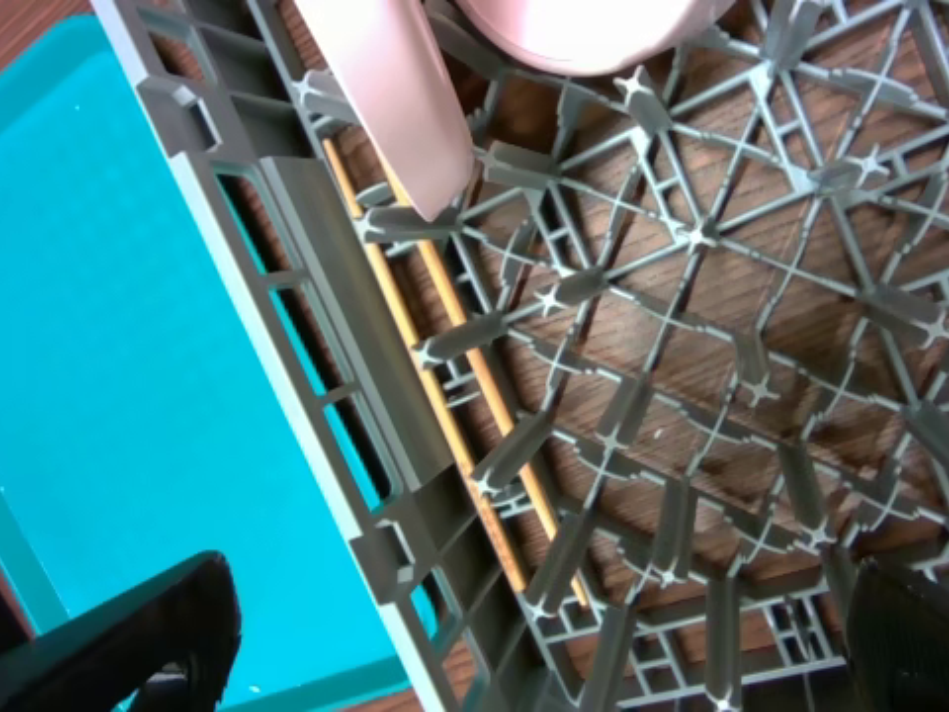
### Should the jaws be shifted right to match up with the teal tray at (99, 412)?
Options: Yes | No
No

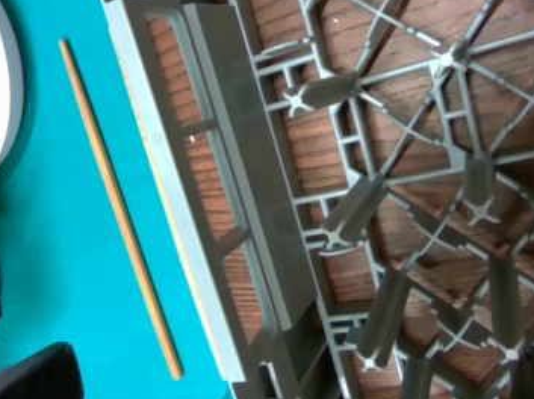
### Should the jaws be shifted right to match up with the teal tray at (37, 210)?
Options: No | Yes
No

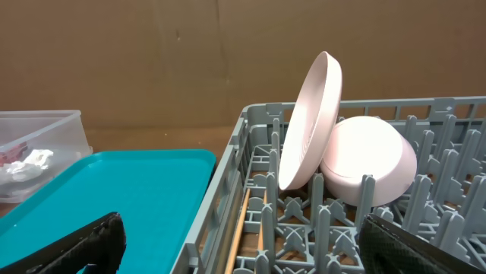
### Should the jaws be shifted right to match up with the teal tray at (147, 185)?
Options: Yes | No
No

